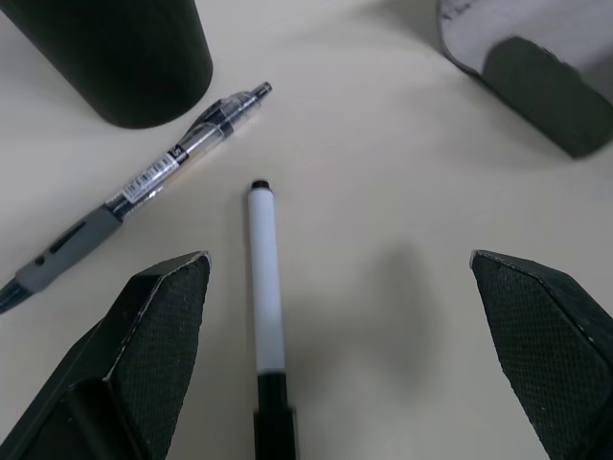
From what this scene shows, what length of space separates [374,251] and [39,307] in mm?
130

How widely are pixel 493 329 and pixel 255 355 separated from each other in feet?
0.240

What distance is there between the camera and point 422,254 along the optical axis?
0.135 m

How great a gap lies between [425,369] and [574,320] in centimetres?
5.9

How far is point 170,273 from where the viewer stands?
0.078 metres

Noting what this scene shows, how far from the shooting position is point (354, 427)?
11.2 centimetres

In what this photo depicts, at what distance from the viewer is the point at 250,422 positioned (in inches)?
4.51

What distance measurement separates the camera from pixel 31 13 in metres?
0.120

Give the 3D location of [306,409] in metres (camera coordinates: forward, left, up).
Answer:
(0.116, 0.001, -0.055)

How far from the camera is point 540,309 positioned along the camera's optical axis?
72 mm

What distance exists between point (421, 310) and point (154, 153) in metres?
0.134

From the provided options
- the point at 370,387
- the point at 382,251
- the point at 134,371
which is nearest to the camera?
the point at 134,371

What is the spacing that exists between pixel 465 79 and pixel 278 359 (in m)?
0.149

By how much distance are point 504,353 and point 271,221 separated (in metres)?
0.089

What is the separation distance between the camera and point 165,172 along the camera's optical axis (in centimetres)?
15.7

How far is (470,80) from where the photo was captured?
173mm

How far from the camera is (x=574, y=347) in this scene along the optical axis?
63 mm

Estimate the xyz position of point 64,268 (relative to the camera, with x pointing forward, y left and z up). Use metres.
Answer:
(0.145, 0.094, -0.015)

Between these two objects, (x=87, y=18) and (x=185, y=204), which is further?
(x=185, y=204)

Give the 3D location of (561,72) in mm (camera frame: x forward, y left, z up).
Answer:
(138, -93, 59)

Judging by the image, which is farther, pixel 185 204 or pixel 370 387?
pixel 185 204

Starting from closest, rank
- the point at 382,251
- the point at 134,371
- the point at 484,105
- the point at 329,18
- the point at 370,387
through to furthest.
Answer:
the point at 134,371 < the point at 370,387 < the point at 382,251 < the point at 484,105 < the point at 329,18
